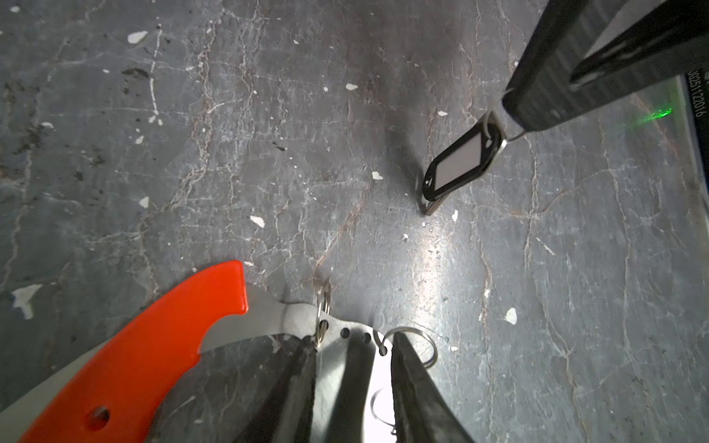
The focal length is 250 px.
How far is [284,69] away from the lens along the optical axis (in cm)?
13.2

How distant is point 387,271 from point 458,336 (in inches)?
1.77

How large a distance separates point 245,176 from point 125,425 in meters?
0.09

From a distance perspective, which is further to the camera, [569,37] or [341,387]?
[341,387]

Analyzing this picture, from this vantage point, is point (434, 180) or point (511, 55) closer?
point (434, 180)

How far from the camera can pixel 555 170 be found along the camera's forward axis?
0.523 ft

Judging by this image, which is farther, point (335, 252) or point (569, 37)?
point (335, 252)

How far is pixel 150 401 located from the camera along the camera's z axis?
8.6cm

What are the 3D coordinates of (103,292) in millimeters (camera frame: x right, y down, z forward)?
(-94, 29, 93)

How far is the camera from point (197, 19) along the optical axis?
128 mm

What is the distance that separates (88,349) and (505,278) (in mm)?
181

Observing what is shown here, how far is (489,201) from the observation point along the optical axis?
5.59 inches

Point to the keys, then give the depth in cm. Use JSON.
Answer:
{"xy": [461, 164], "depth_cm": 10.4}

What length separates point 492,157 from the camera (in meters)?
0.09

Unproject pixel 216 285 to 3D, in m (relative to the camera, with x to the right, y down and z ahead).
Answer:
(-0.054, 0.028, 0.097)

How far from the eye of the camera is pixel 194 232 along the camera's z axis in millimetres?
104

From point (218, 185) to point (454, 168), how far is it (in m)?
0.10

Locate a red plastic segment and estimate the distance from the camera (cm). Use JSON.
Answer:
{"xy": [153, 344], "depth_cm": 8.8}

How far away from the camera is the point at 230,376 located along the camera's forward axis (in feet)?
0.31
